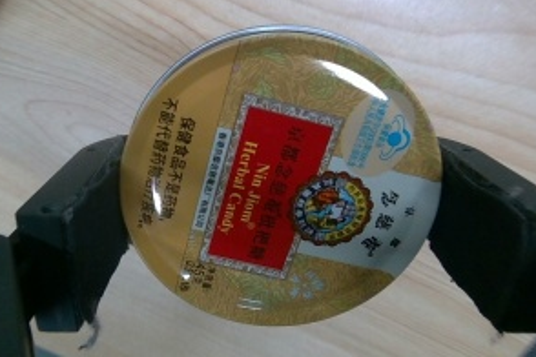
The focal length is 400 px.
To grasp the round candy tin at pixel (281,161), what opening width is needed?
69 mm
